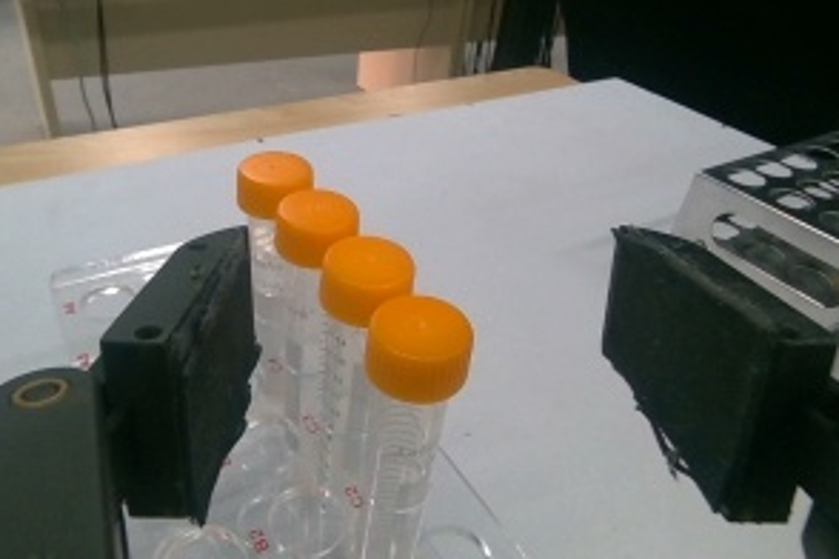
[INFO] the cap near (420, 332) camera depth: 12.0 centimeters
[INFO] width of the cap near (420, 332): 2.0 centimeters
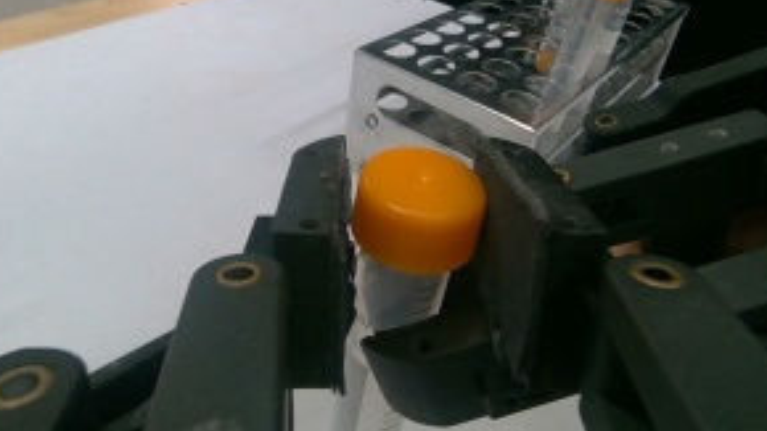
[INFO] the cap near (419, 189) camera depth: 9.6 centimeters
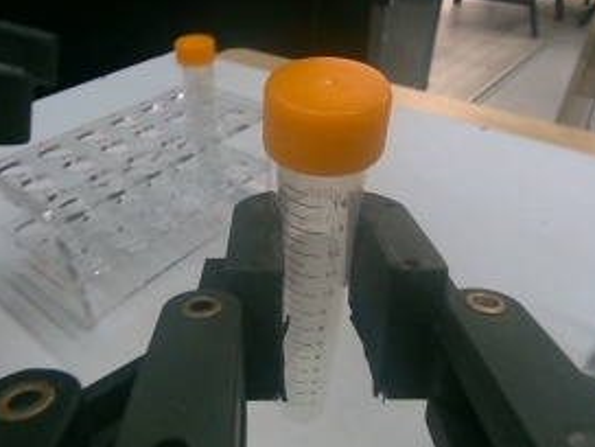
[INFO] the orange cap near (324, 93) camera depth: 7.3 centimeters
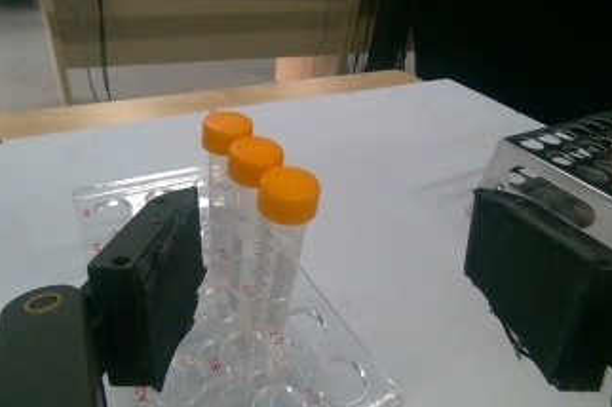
[INFO] the cap near (287, 194) camera depth: 13.4 centimeters
